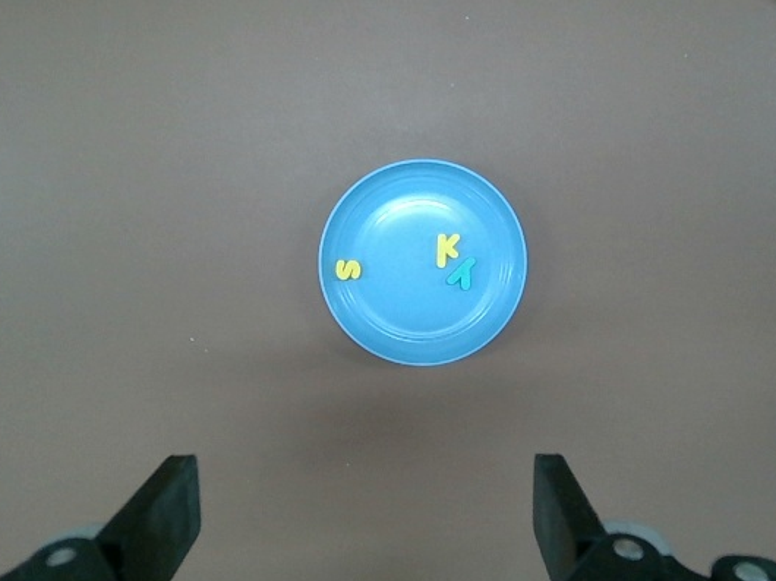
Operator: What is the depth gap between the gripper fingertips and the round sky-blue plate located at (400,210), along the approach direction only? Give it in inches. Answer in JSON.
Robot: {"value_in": 15.6}
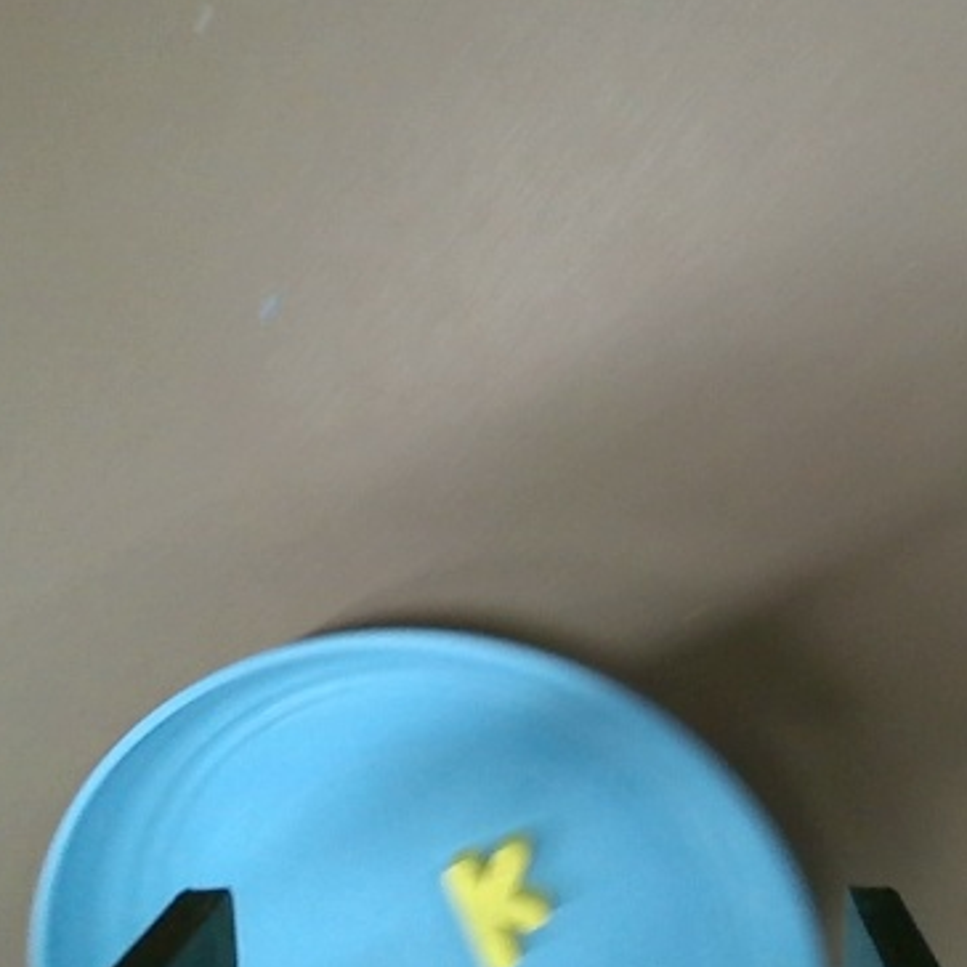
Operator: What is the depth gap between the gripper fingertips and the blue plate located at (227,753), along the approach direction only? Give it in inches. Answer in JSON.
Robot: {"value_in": 3.6}
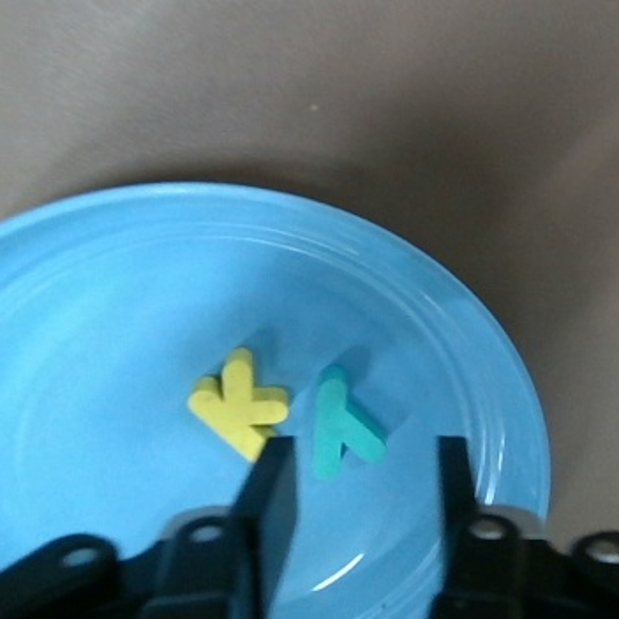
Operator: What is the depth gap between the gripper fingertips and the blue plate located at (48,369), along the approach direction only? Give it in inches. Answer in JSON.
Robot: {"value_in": 1.1}
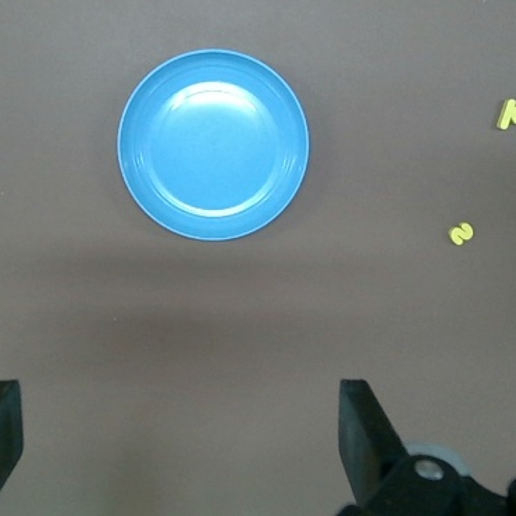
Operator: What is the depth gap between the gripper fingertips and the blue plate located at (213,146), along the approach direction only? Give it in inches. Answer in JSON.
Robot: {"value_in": 16.5}
